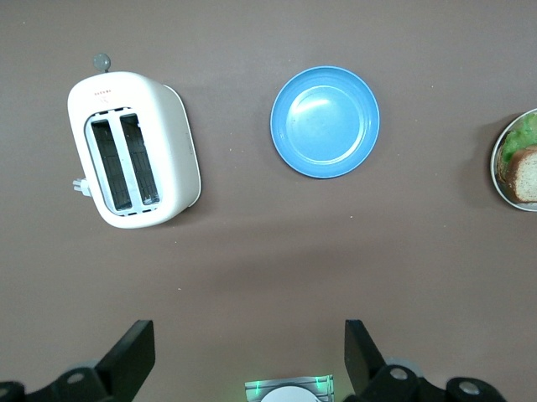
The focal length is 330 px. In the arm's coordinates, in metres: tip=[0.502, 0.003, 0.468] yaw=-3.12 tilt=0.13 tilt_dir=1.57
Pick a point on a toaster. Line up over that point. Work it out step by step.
Toaster: at (129, 121)
Going straight down, the gripper lands at: (266, 183)
Offset right in the picture ≈ -0.199 m
Offset up in the picture ≈ 0.117 m
Picture right, in the arm's axes = (cos(yaw), sin(yaw)) = (cos(-3.12), sin(-3.12)) = (-1.000, -0.022)
Picture up, in the arm's axes = (-sin(yaw), cos(yaw)) = (0.022, -1.000)
Move = offset right * picture right + offset up * picture up = -0.199 * (-1.000, -0.022) + 0.117 * (0.022, -1.000) = (0.202, -0.113) m
Target = tip + move = (0.502, 0.003) + (0.202, -0.113) = (0.704, -0.110) m
Distance to move = sqrt(0.202^2 + (-0.113)^2) = 0.231 m
Lined up to begin with (within 0.02 m)? 0.231 >= 0.02, so no
